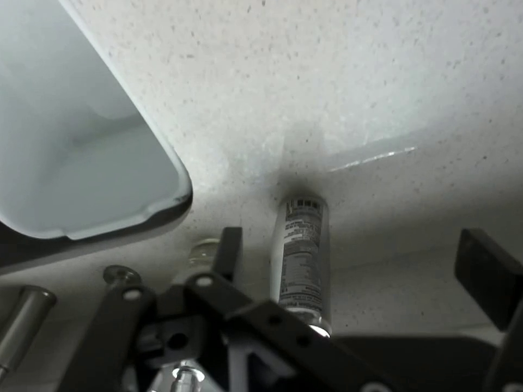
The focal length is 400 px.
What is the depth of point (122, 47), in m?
0.343
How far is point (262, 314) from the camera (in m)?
0.093
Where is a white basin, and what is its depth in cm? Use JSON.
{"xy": [100, 179], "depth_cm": 58.7}
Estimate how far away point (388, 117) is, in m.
0.368
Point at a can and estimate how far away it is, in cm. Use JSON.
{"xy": [303, 255], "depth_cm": 37.3}
